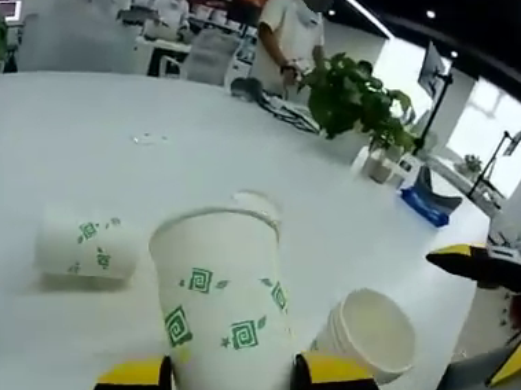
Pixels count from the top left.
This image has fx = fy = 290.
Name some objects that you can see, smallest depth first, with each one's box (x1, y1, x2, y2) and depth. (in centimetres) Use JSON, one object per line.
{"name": "blue plastic object", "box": [400, 187, 450, 228], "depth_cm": 69.3}
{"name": "green potted plant", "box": [302, 54, 412, 159], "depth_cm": 71.2}
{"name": "computer monitor", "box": [418, 43, 445, 100], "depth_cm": 156.8}
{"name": "gray office chair", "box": [159, 29, 242, 87], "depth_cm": 221.6}
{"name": "green potted plant", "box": [455, 154, 483, 179], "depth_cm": 301.4}

